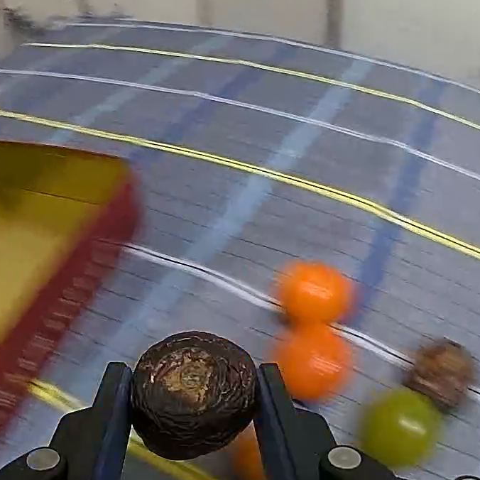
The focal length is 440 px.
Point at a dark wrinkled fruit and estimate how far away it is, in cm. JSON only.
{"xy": [195, 383], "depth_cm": 10.6}
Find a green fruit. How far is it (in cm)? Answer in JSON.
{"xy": [400, 424], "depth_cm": 15.4}
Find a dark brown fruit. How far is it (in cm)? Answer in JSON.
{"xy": [440, 373], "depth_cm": 17.5}
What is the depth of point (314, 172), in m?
0.33
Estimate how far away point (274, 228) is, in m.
0.28
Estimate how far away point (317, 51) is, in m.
0.52
